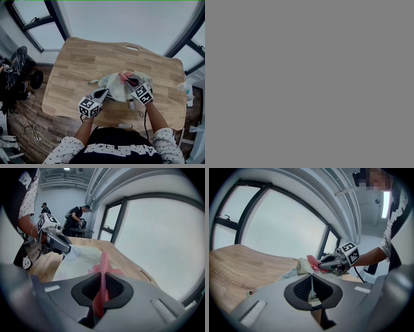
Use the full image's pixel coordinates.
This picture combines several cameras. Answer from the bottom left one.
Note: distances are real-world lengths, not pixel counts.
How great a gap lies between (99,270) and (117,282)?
0.179 ft

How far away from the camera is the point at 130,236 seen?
31.74 inches

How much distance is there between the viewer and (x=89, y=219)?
2.095 metres

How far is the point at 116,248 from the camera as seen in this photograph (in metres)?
0.601

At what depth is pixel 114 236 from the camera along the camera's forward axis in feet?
3.505

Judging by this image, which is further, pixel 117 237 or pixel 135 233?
pixel 117 237

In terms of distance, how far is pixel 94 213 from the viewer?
1694mm

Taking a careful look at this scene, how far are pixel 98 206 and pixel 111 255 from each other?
183.8 cm

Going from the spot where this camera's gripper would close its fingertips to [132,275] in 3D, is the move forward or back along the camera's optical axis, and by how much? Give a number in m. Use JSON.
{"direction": "forward", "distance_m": 0.150}

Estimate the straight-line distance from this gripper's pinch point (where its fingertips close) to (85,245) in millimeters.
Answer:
410

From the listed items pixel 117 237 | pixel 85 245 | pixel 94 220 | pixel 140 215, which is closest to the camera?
pixel 85 245

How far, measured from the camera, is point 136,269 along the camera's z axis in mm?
319

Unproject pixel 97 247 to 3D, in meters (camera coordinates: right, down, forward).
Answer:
(-0.061, -0.017, 0.501)

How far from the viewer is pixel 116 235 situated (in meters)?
1.072

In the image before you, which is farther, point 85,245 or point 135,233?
point 135,233

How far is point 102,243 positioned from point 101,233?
1310 millimetres

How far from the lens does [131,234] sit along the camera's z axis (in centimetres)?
78.0

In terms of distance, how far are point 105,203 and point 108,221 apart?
0.734m

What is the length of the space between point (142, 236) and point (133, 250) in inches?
10.79

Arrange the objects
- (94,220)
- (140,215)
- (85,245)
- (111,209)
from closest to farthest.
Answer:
(85,245), (140,215), (111,209), (94,220)

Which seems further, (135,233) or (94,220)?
(94,220)

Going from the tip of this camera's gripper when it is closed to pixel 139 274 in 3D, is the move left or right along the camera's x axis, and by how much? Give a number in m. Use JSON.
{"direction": "right", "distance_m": 0.275}

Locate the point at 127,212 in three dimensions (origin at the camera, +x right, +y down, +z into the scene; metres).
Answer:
(0.513, -0.765, 0.810)

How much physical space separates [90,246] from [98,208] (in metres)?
1.645

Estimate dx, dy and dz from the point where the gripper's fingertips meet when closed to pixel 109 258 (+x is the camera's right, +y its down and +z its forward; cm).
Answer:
(5.8, 2.3, 26.8)

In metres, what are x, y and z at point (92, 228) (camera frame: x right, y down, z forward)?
(-0.435, -0.820, 1.810)

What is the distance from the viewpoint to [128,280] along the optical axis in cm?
6.4
